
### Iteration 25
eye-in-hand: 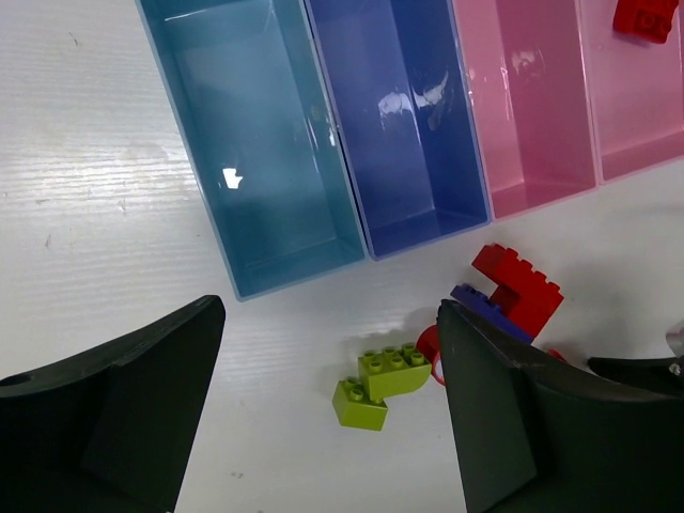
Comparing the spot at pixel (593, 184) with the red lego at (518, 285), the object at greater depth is the red lego at (518, 285).

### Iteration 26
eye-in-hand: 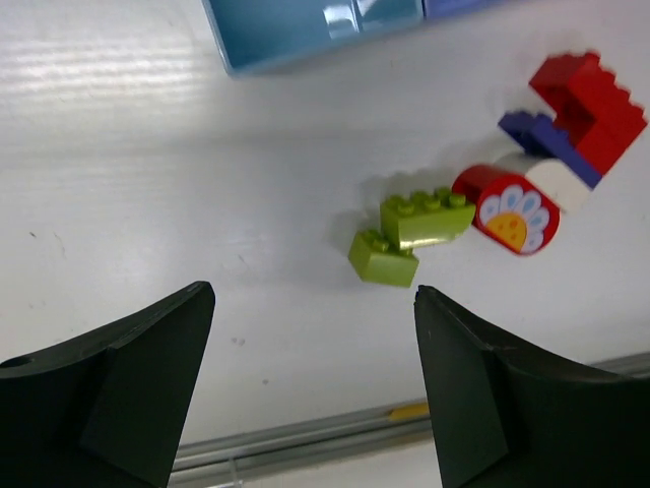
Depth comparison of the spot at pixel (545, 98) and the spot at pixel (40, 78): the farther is the spot at pixel (545, 98).
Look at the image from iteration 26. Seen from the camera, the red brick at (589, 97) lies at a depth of 22 cm.
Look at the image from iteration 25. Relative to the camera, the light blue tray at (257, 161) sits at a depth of 27 cm.
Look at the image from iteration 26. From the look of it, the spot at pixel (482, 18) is 22 cm from the camera.
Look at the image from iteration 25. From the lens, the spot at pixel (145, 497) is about 9 cm away.
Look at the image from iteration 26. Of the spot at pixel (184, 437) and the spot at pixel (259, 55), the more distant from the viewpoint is the spot at pixel (184, 437).
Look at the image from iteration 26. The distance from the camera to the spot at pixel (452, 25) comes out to 21 cm.
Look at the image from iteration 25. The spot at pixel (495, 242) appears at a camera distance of 32 cm.
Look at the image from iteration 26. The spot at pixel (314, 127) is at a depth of 22 cm.
